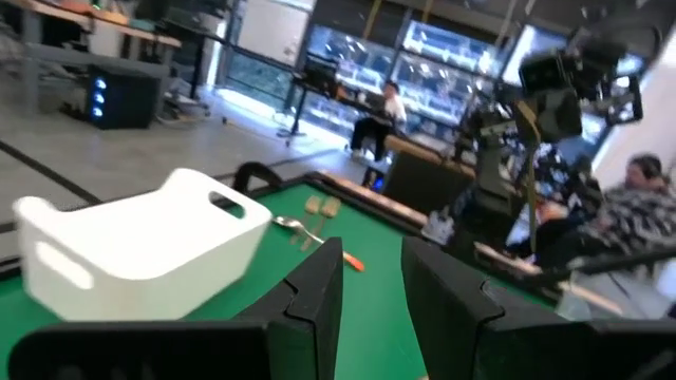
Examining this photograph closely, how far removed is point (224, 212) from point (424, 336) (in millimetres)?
382

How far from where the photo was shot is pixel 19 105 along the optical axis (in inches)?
110.66

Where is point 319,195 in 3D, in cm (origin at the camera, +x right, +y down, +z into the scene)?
(-4.8, 0.5, 74.6)

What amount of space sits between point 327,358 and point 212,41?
527.8 cm

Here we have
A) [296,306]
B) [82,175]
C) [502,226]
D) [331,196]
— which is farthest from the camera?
[82,175]

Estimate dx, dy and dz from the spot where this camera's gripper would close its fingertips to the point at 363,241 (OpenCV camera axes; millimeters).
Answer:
(30, 67, 508)

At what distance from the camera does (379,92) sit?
4.71 metres

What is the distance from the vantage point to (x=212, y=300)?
36.0 centimetres

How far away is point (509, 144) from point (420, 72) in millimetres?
4664

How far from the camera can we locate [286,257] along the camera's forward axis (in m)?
0.48

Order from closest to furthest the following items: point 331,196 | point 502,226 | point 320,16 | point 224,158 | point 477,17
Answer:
point 502,226 → point 331,196 → point 224,158 → point 477,17 → point 320,16

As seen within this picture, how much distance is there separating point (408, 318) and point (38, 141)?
295.8 centimetres

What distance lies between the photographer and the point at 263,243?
0.50 m

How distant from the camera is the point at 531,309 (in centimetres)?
6.2

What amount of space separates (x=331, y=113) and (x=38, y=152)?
351.2cm

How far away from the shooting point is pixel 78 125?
2.86 meters

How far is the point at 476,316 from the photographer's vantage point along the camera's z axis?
6.1 cm

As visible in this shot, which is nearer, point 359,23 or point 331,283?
point 331,283

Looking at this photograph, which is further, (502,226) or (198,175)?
(502,226)

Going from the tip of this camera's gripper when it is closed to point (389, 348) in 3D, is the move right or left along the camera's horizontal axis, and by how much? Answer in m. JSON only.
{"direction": "right", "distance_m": 0.043}

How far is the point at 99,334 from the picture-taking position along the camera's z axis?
1.39 inches

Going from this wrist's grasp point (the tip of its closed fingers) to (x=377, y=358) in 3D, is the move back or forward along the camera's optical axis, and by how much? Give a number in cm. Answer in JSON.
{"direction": "forward", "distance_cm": 25.5}

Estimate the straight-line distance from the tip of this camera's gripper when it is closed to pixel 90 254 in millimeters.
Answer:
234

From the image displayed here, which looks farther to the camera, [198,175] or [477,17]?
[477,17]

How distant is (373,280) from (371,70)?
4.79 meters

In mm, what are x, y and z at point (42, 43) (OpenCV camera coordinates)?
(-2295, -1151, 2606)

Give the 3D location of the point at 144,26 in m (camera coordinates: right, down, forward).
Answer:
(-1.857, -1.569, 3.190)
